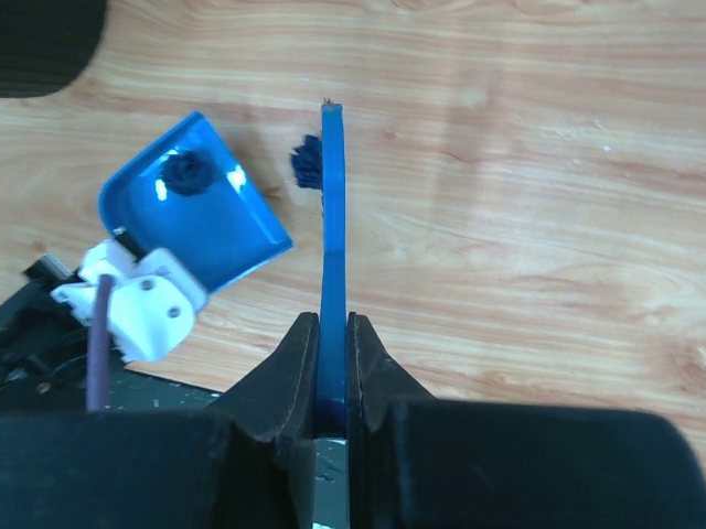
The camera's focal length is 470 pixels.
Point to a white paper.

No white paper in view, so I can't say.

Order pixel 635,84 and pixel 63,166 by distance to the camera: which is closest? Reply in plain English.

Should be pixel 635,84.

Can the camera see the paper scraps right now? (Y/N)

Y.

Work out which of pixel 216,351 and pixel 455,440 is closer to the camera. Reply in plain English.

I'd say pixel 455,440.

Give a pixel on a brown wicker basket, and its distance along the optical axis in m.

I can't see the brown wicker basket here.

